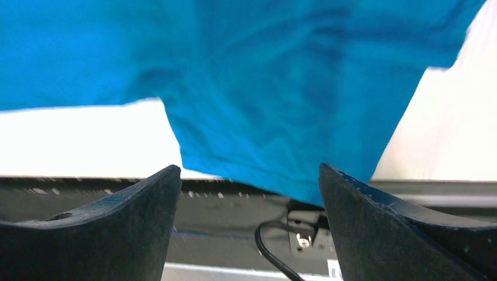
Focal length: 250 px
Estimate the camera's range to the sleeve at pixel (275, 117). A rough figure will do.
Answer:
around 20 cm
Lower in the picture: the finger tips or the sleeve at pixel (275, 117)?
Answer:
the finger tips
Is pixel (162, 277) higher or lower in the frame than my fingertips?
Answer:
lower
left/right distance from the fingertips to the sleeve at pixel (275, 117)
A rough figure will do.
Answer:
right 2 cm
